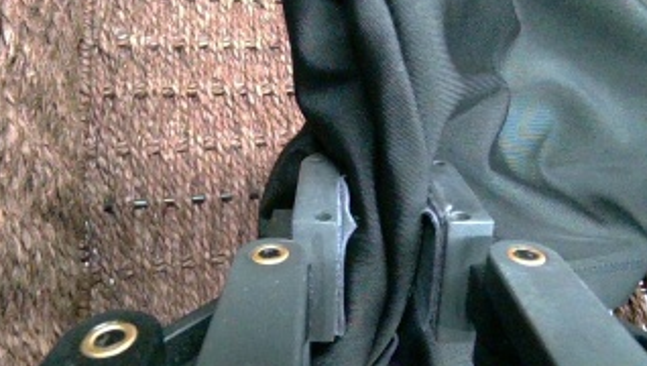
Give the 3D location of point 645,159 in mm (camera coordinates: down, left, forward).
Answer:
(-8, -107, 141)

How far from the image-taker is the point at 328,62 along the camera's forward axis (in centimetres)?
9.2

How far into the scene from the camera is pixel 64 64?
15.5 cm

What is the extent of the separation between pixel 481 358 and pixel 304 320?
0.035 m

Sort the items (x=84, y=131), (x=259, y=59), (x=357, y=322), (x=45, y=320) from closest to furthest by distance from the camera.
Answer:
(x=357, y=322) < (x=45, y=320) < (x=84, y=131) < (x=259, y=59)

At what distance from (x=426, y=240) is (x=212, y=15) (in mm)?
181

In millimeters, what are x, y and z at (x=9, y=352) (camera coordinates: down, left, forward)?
(37, 68, 98)

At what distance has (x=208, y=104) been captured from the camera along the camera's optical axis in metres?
0.209

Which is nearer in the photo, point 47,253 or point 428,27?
point 428,27

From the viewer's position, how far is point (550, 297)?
0.062 metres

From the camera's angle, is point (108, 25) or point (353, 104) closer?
point (353, 104)

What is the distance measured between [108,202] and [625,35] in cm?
19.6

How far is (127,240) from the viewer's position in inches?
7.26

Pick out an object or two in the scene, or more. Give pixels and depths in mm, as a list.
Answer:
- dark fabric (523, 70): 135 mm

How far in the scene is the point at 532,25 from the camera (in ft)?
0.432

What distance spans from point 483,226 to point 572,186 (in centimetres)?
8.0

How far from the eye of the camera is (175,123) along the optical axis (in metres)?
0.203

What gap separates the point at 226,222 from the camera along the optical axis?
0.198 metres
